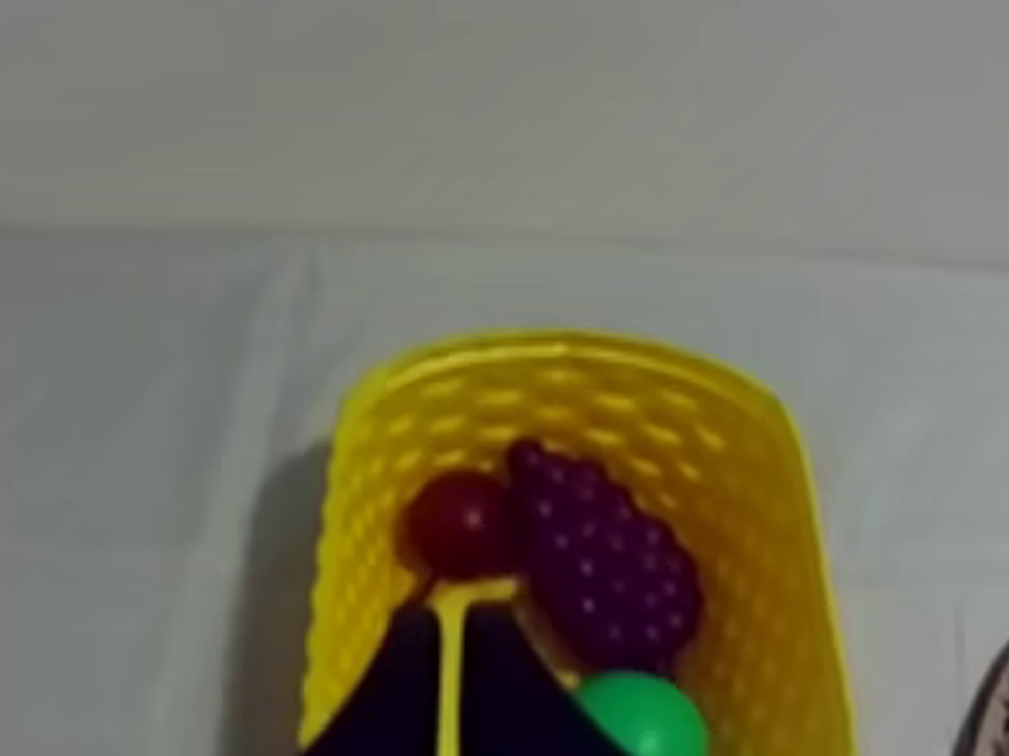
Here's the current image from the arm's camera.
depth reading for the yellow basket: 41 cm
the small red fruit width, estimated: 5 cm
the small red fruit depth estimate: 46 cm
